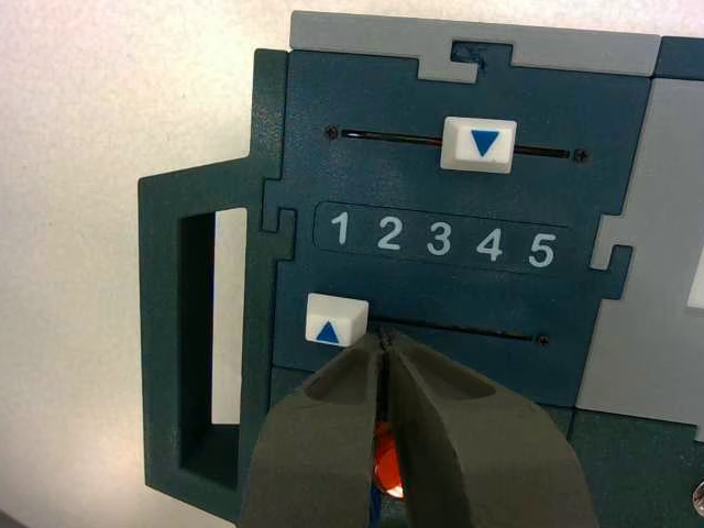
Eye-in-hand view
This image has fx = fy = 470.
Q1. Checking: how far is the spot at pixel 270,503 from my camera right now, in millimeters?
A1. 69 millimeters, roughly.

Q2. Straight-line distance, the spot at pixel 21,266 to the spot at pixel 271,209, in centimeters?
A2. 20 centimeters

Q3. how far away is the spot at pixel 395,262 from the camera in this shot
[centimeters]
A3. Around 14 centimeters.

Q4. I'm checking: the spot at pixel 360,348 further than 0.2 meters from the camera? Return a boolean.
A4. False

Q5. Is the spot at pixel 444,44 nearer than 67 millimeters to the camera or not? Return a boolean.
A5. False

